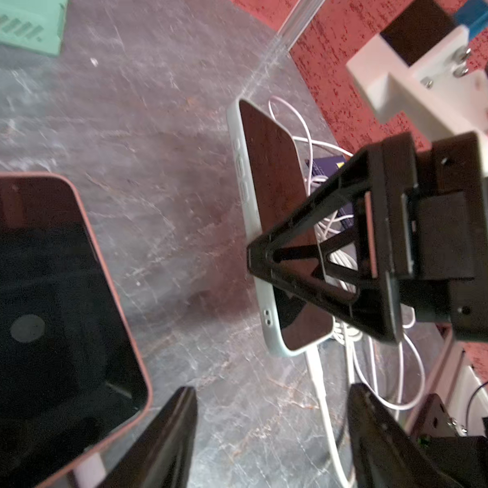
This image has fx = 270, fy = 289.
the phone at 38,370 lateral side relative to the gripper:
left
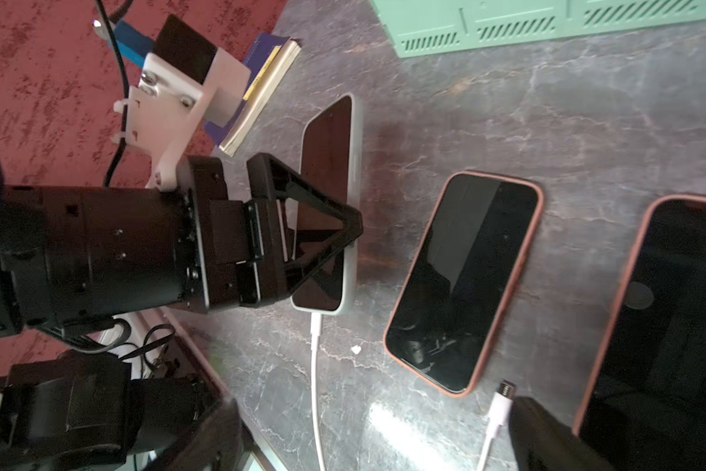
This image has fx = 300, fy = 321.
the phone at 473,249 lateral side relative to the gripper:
right
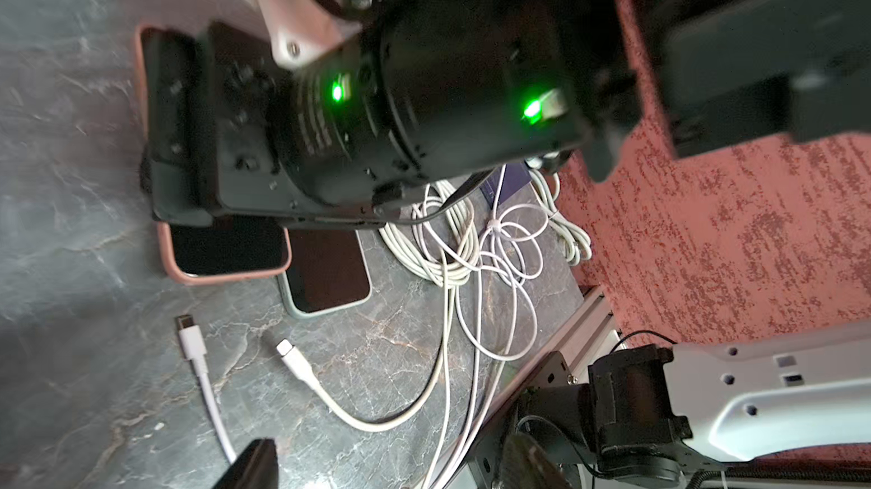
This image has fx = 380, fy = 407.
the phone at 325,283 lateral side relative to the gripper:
left
